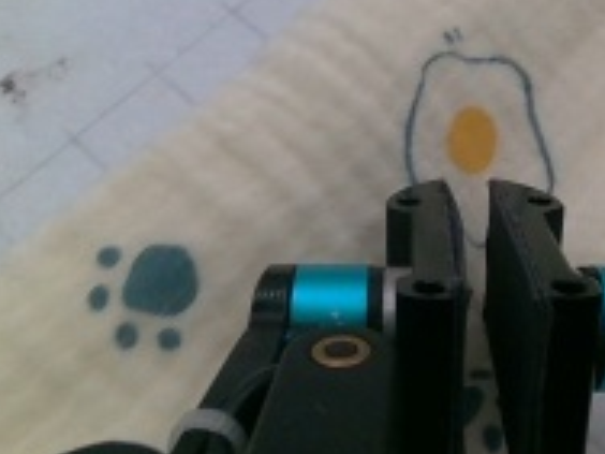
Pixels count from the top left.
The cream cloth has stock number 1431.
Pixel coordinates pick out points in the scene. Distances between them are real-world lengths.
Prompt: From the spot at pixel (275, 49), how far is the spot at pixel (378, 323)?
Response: Around 5.5 cm.

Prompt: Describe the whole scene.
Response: A black robot gripper with shiny blue parts reaches over a cream-coloured cloth. The cloth is printed with a dark teal paw print and an outlined shape with an orange-yellow oval inside. A pale surface with thin dark lines shows in the upper left.

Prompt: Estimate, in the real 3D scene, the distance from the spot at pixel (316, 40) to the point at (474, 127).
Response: ~3.0 cm

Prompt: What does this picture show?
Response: It shows a black gripper above a cream cloth with printed designs, next to a pale surface marked with thin lines.

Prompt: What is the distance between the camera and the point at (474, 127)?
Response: The depth is 9.8 cm.

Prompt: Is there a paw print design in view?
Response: Yes, there is a paw print on the cloth.

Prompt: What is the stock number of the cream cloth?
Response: It is 1431.

